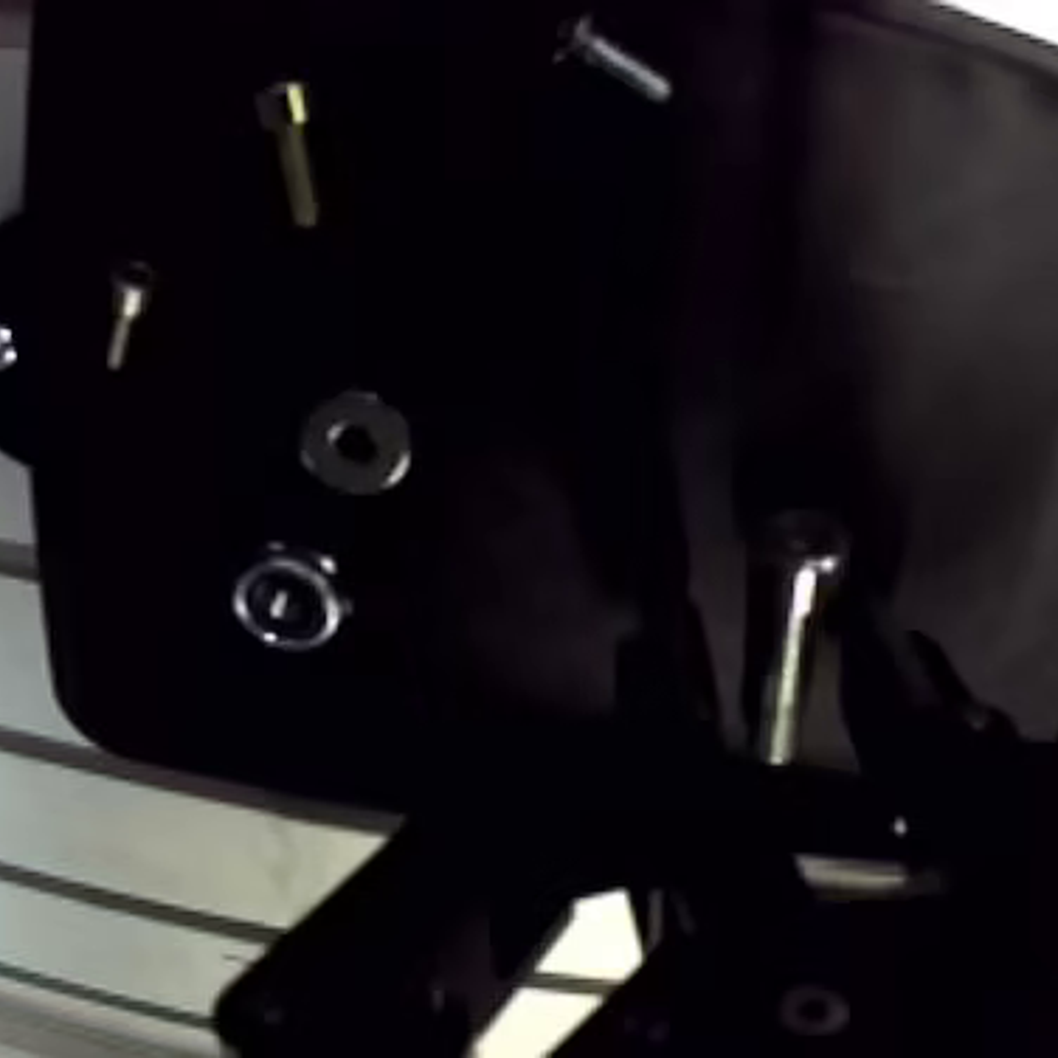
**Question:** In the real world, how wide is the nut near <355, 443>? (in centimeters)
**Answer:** 1.7

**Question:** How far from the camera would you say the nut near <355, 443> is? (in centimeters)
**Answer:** 16.5

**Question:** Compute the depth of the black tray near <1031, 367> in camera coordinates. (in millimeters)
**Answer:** 158

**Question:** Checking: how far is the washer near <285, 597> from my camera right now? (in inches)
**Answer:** 6.9

